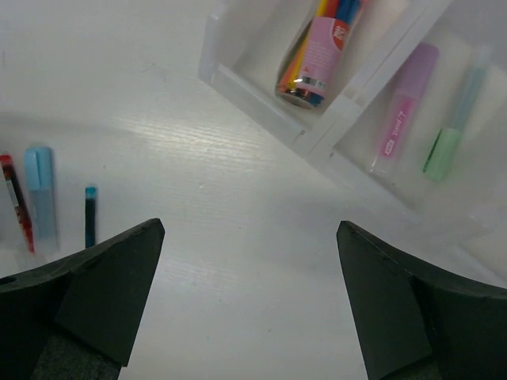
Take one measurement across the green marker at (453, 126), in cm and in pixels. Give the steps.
Actual span ~ 12.2 cm
Opposite edges: (432, 179), (488, 46)
Span in pixels = sqrt((488 - 432)**2 + (179 - 46)**2) = 144 px
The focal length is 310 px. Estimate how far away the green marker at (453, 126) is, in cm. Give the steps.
Depth = focal length * actual span / span in pixels = 310 * 12.2 / 144 = 26.3 cm
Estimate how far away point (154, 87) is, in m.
0.311
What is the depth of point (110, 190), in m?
0.328
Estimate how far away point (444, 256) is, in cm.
26.0
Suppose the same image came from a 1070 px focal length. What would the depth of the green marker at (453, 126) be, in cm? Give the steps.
Depth = focal length * actual span / span in pixels = 1070 * 12.2 / 144 = 90.7 cm
